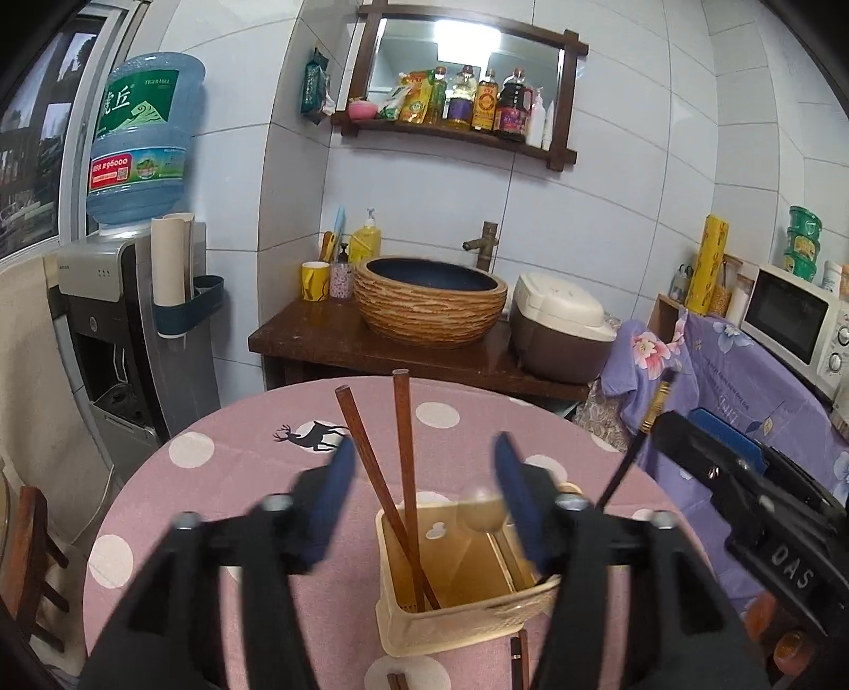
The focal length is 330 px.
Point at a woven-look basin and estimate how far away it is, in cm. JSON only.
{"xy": [430, 302], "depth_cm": 64.1}
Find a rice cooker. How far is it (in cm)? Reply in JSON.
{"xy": [562, 329], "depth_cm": 59.5}
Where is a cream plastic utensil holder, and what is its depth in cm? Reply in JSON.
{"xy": [467, 610], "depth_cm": 12.1}
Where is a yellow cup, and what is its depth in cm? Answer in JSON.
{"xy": [315, 281], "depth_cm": 88.4}
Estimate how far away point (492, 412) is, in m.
0.543
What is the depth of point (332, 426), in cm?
45.0
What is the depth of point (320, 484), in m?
0.084
